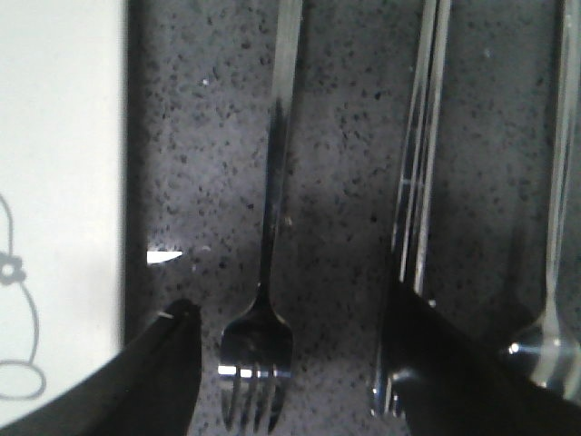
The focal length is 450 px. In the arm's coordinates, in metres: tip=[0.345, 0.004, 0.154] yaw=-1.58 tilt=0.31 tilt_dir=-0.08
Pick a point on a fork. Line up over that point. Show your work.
Fork: pixel (264, 301)
Spot straight below the gripper: (295, 293)
Offset right in the picture ≈ -0.011 m
Offset up in the picture ≈ -0.002 m
Picture right, in the arm's axes = (cos(yaw), sin(yaw)) = (cos(-1.58), sin(-1.58)) = (-0.009, -1.000)
Picture up, in the arm's axes = (-sin(yaw), cos(yaw)) = (1.000, -0.009)
Move = offset right × picture right + offset up × picture up = -0.011 × (-0.009, -1.000) + (-0.002) × (1.000, -0.009) = (-0.002, 0.011) m
Goal = tip + move = (0.345, 0.004) + (-0.002, 0.011) = (0.343, 0.015) m
Length of the move = √((-0.002)² + 0.011²) = 0.011 m
Lined up to begin with (within 0.02 m)? 0.011 < 0.02, so yes
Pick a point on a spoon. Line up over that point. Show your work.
Spoon: pixel (556, 273)
Spot straight below the gripper: (295, 293)
Offset right in the picture ≈ 0.092 m
Offset up in the picture ≈ 0.004 m
Picture right, in the arm's axes = (cos(yaw), sin(yaw)) = (cos(-1.58), sin(-1.58)) = (-0.009, -1.000)
Picture up, in the arm's axes = (-sin(yaw), cos(yaw)) = (1.000, -0.009)
Move = offset right × picture right + offset up × picture up = 0.092 × (-0.009, -1.000) + 0.004 × (1.000, -0.009) = (0.003, -0.092) m
Goal = tip + move = (0.345, 0.004) + (0.003, -0.092) = (0.348, -0.088) m
Length of the move = √(0.003² + (-0.092)²) = 0.092 m
Lined up to begin with (within 0.02 m)? 0.092 ≥ 0.02, so no
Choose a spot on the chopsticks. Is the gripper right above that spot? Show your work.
Chopsticks: pixel (419, 182)
Spot straight below the gripper: (295, 293)
Offset right in the picture ≈ 0.044 m
Offset up in the picture ≈ 0.037 m
Picture right, in the arm's axes = (cos(yaw), sin(yaw)) = (cos(-1.58), sin(-1.58)) = (-0.009, -1.000)
Picture up, in the arm's axes = (-sin(yaw), cos(yaw)) = (1.000, -0.009)
Move = offset right × picture right + offset up × picture up = 0.044 × (-0.009, -1.000) + 0.037 × (1.000, -0.009) = (0.037, -0.044) m
Goal = tip + move = (0.345, 0.004) + (0.037, -0.044) = (0.382, -0.040) m
Length of the move = √(0.037² + (-0.044)²) = 0.057 m
Lined up (within 0.02 m)? 0.057 ≥ 0.02, so no
